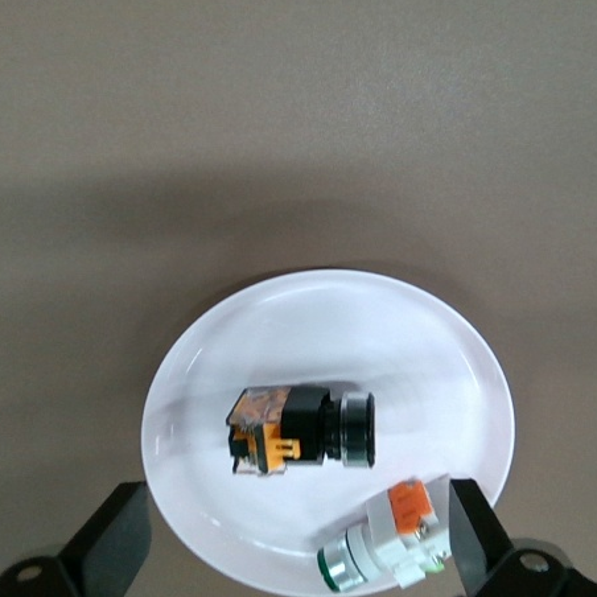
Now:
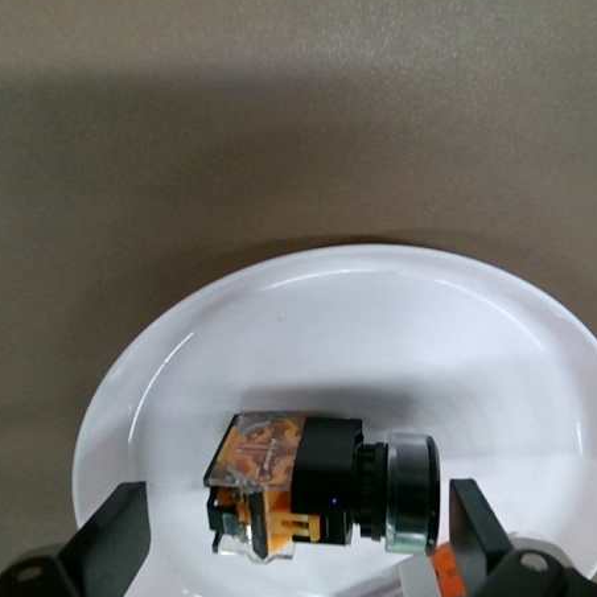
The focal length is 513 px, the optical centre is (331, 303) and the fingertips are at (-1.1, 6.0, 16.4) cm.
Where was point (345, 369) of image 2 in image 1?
[316, 354]
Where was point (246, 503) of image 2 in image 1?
[253, 436]
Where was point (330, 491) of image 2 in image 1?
[305, 424]
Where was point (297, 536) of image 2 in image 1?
[286, 457]
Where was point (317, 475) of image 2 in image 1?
[296, 415]
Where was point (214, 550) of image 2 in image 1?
[234, 472]
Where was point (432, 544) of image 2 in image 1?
[371, 459]
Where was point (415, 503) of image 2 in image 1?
[358, 432]
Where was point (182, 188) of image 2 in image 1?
[207, 243]
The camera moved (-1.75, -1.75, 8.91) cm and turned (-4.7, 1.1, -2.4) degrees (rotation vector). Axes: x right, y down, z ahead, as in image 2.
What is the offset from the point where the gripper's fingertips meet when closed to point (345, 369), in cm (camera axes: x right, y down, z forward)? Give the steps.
Same point in image 1: (316, 354)
Lens distortion: small
Corrected for the turn = (316, 354) rotated by (4.7, -1.1, 2.4) degrees = (305, 311)
Parallax in y = 311 - 369 = -58 px
Pixels from centre = 311 - 303 = 8 px
Depth = (focal length · move down - pixels from centre · move ahead) / parallax = (513 · (-1.75) - 8 · 8.91) / (-58) = (-897.75 - 71.28) / (-58) = -969.03 / (-58) = 16.7 cm
Right of the camera = (x - centre x) · depth / focal length = (345 - 331) · 16.7 / 513 = 0.5 cm
Down from the camera = (y - centre y) · depth / focal length = (369 - 303) · 16.7 / 513 = 2.1 cm
Offset = (right, down, depth) - fingertips = (0.5, 2.1, 16.7) - (-1.1, 6.0, 16.4) = (1.6, -3.9, 0.3) cm
Is that point where the fingertips would close? no
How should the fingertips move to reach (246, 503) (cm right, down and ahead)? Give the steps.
Same point in image 1: (253, 436)
Lens distortion: small
Corrected for the turn = (253, 436) rotated by (4.7, -1.1, 2.4) degrees = (240, 389)
Parallax in y = 389 - 503 = -114 px
Pixels from centre = 389 - 303 = 86 px
Depth = (focal length · move down - pixels from centre · move ahead) / parallax = (513 · (-1.75) - 86 · 8.91) / (-114) = (-897.75 - 766.26) / (-114) = -1664.01 / (-114) = 14.6 cm
Right of the camera = (x - centre x) · depth / focal length = (246 - 331) · 14.6 / 513 = -2.4 cm
Down from the camera = (y - centre y) · depth / focal length = (503 - 303) · 14.6 / 513 = 5.7 cm
Offset = (right, down, depth) - fingertips = (-2.4, 5.7, 14.6) - (-1.1, 6.0, 16.4) = (-1.3, -0.3, -1.8) cm
Is that point where the fingertips would close? yes
